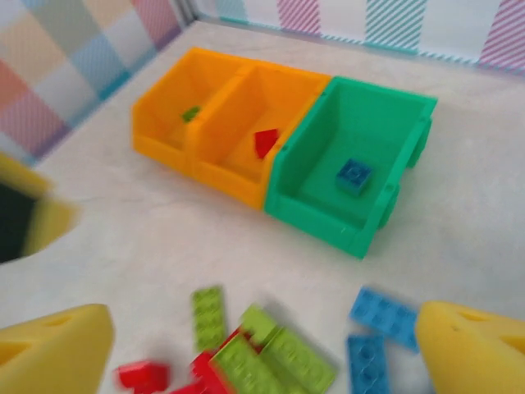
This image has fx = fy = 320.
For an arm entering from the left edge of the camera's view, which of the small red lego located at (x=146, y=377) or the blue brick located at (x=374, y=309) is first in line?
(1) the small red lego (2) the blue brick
(1)
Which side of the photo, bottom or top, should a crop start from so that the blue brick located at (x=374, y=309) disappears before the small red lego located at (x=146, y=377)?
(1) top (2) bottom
(1)
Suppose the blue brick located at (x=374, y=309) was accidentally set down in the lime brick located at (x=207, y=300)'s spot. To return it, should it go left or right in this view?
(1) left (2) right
(2)
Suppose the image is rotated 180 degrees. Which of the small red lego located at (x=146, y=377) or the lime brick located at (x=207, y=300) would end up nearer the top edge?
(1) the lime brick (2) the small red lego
(2)
